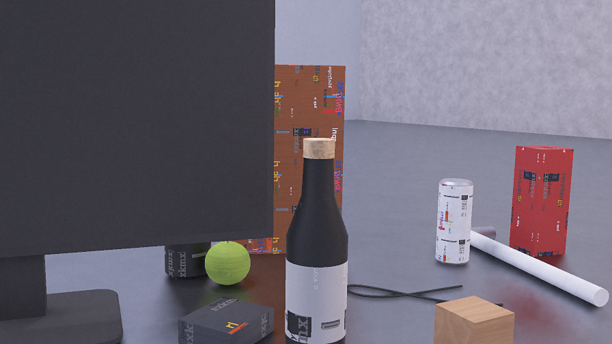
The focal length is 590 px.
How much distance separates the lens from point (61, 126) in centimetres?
65.2

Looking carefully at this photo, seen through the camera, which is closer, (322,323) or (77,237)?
(322,323)

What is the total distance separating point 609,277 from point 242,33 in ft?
2.149

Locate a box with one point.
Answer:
(227,323)

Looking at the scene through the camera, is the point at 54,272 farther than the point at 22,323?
Yes

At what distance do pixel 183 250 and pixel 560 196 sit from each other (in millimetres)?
626

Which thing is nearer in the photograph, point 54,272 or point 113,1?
point 113,1

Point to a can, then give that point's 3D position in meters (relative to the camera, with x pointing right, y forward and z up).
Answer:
(454,221), at (0.234, 0.925, -0.078)

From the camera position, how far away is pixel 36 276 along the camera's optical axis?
675 mm

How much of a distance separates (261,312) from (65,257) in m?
0.444

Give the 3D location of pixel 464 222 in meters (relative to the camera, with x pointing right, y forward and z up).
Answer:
(0.249, 0.927, -0.080)

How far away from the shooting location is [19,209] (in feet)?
2.132

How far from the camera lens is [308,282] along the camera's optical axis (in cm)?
54.5

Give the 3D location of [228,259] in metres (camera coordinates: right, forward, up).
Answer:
(-0.106, 0.804, -0.119)

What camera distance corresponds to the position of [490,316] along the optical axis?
58.6 cm

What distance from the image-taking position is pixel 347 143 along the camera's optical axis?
288.1cm

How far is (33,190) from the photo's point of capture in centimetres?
65.2

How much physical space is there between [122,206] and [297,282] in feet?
0.839

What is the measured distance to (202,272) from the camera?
2.802ft
